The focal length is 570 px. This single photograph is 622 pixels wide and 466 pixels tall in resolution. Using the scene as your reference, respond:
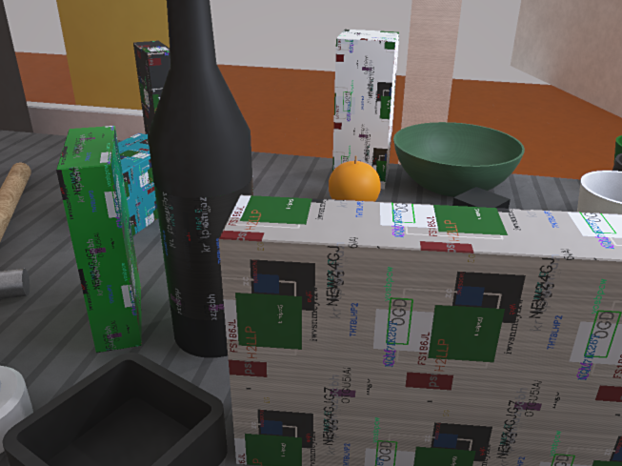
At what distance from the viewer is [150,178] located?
0.680 metres

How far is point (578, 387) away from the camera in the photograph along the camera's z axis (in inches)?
13.10

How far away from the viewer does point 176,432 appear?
1.360 ft

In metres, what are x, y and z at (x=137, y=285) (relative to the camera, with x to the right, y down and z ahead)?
(-0.161, 0.049, 0.537)

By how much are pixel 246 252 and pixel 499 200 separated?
430mm

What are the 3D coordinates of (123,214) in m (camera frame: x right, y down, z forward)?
(-0.154, -0.015, 0.472)

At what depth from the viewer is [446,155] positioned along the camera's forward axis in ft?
2.791

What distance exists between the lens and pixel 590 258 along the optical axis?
0.292 metres

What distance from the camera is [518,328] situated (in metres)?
0.317

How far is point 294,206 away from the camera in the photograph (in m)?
0.342

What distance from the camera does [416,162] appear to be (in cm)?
72.9

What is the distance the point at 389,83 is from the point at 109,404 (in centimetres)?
49.8

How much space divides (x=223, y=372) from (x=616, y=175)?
0.424 m

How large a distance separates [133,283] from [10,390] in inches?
4.92

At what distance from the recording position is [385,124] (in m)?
0.746

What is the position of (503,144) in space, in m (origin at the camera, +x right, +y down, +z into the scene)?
(0.275, -0.127, 0.809)
